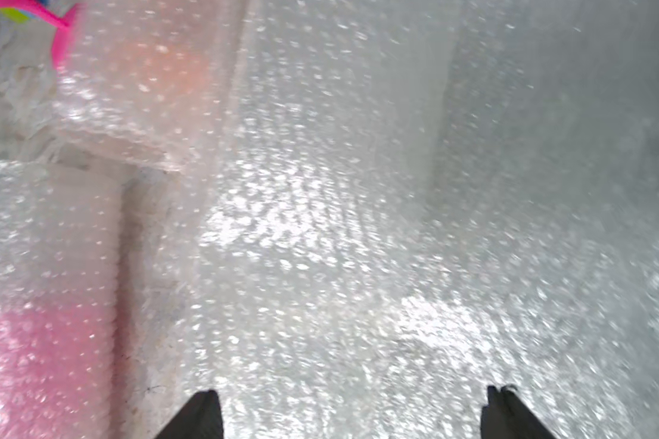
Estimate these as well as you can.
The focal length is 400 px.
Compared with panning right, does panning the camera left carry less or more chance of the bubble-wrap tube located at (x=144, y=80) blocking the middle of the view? more
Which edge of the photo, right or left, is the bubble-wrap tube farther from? right
